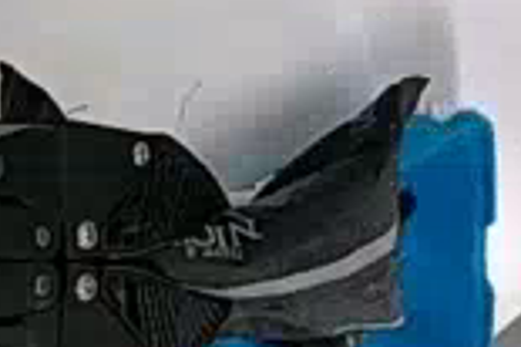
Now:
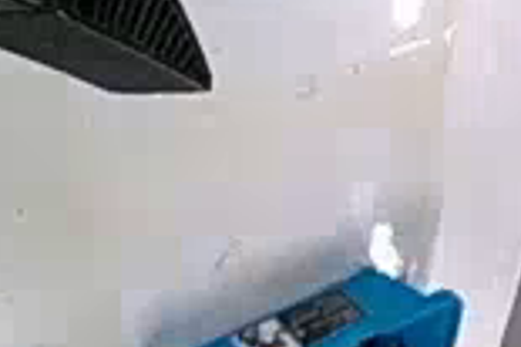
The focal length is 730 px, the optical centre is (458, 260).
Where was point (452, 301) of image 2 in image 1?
[476, 123]
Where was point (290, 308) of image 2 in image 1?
[290, 160]
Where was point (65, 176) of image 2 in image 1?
out of view
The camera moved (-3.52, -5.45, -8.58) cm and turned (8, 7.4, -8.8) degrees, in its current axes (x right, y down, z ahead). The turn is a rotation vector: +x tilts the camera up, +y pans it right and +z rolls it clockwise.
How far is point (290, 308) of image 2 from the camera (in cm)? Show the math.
Same point in image 1: (290, 160)
Lens distortion: small
Without the rotation = (290, 160) rotated by (-8, -7.4, 8.8) degrees = (200, 228)
Parallax in x = 200 - 290 = -90 px
Pixels from centre = 200 - 458 = -258 px
Depth = (focal length · move right - pixels from centre · move ahead) / parallax = (730 · (-3.52) - (-258) · (-8.58)) / (-90) = (-2569.6 - 2213.64) / (-90) = -4783.24 / (-90) = 53.1 cm
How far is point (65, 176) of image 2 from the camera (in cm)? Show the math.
Same point in image 1: out of view, so can't triangulate
Depth by eye ≈ 34.9 cm
